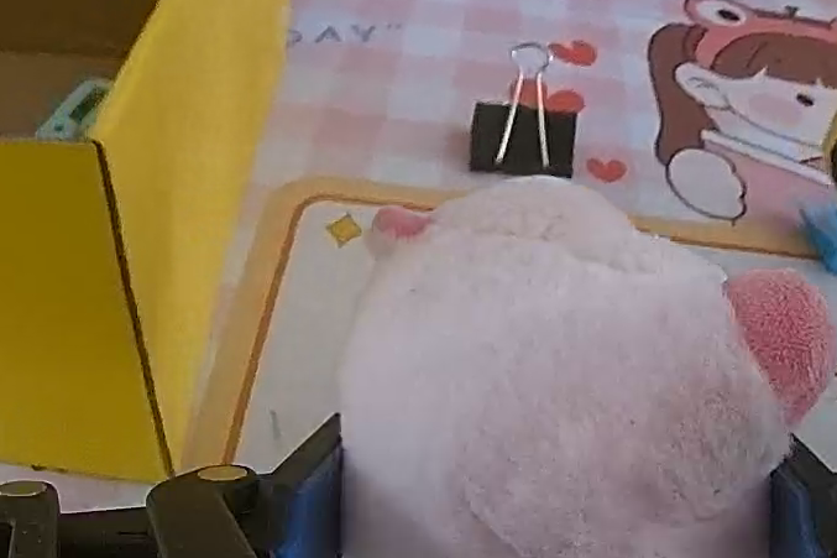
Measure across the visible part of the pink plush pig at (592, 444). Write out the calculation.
True span ~ 5.8 cm
Edges: (340, 397), (769, 477)
Span in pixels = sqrt((769 - 340)**2 + (477 - 397)**2) = 436 px
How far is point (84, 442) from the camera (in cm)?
21.2
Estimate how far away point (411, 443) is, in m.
0.113
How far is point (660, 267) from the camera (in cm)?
12.7
